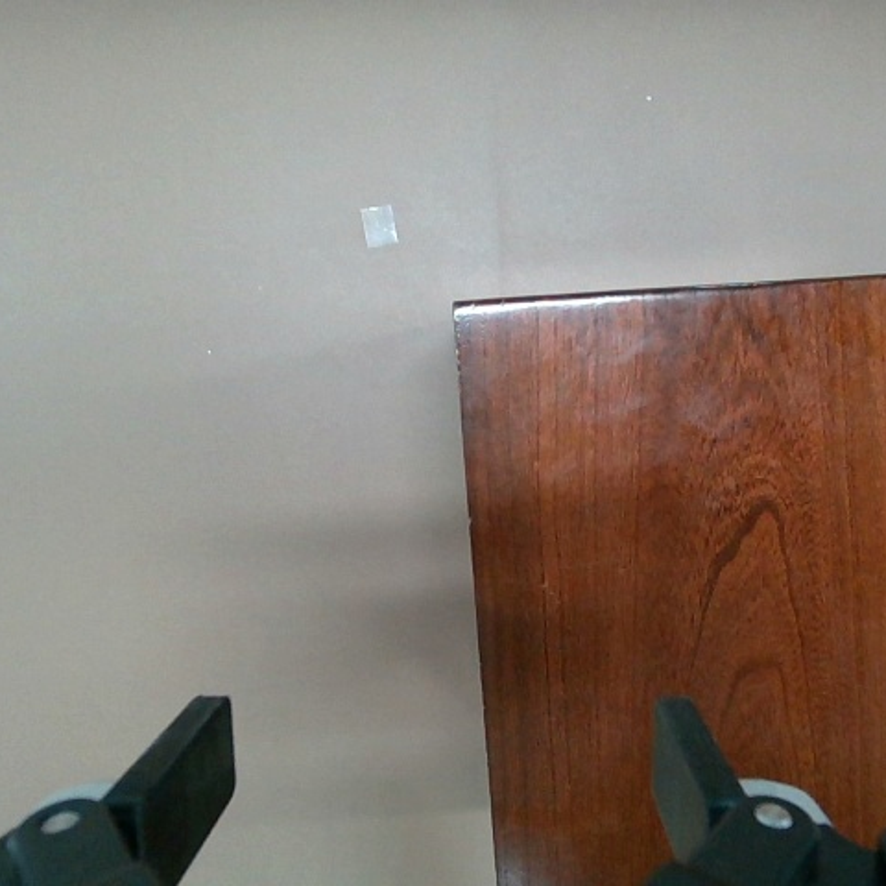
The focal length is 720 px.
Tell me the sideways distance I'd have to cover to line up with the polished dark reddish-brown wooden box seen at x=706, y=556. Measure in centimetres. No need to be exact. Just the number. Positive means right.
12
The polished dark reddish-brown wooden box seen at x=706, y=556: still ahead of the fingertips after they advance 10 cm in the direction they face?
yes
